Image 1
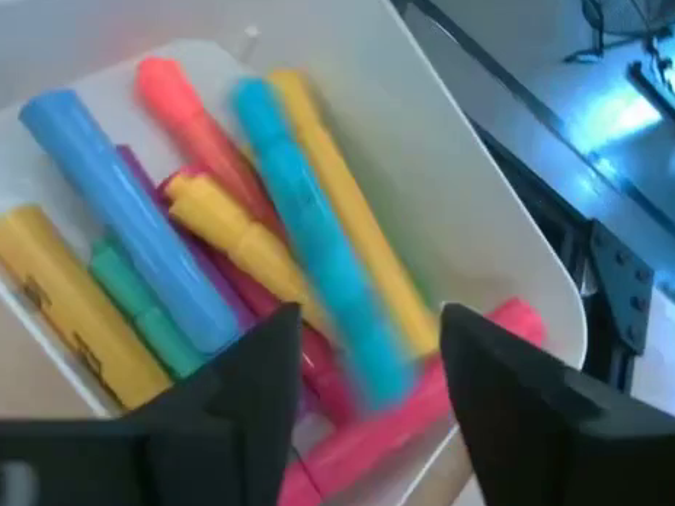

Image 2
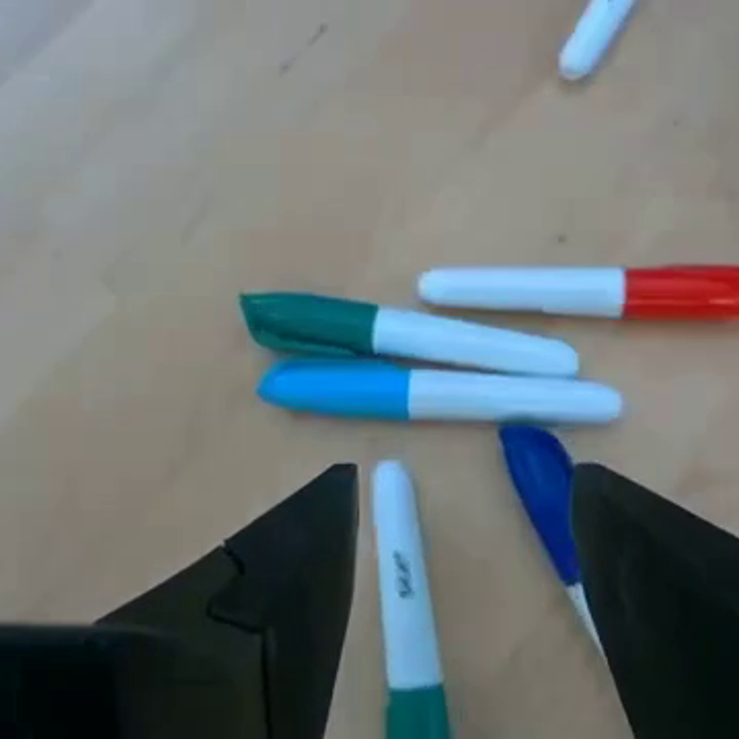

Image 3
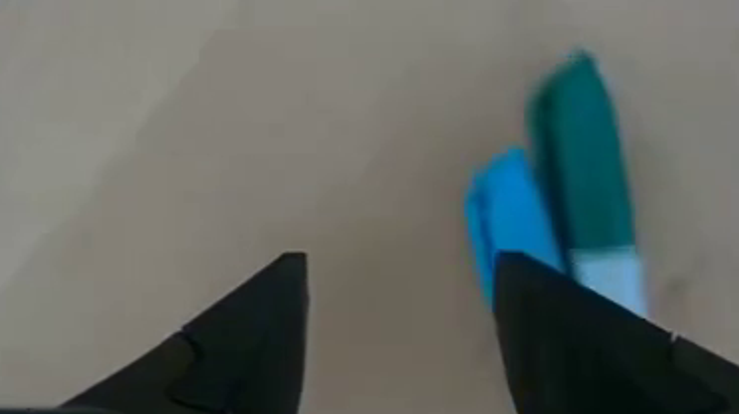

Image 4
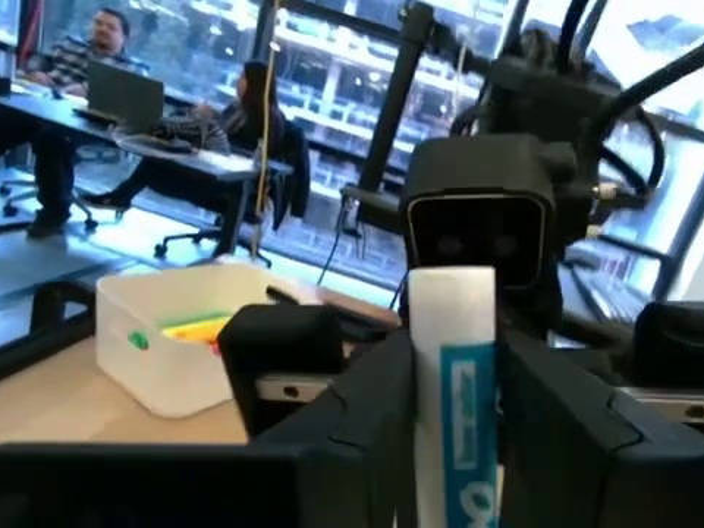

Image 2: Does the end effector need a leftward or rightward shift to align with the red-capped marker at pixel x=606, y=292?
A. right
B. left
A
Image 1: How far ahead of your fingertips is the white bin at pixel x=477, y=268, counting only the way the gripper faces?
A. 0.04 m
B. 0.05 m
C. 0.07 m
C
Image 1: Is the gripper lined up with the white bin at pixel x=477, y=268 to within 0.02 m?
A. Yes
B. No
B
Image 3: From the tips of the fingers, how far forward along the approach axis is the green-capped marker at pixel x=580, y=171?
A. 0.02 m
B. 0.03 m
A
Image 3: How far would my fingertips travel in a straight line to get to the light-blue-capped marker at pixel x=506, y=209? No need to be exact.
0.03 m
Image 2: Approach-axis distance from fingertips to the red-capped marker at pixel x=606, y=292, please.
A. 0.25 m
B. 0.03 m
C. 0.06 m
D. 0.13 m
C
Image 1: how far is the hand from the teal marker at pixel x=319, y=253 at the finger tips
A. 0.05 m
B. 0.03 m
A
